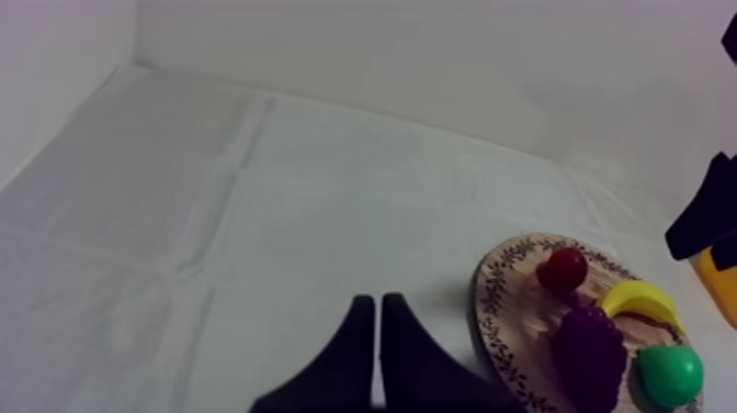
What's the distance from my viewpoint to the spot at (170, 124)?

504 millimetres.

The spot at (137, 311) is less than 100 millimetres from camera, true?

No.

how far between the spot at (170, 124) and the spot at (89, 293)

284 millimetres.

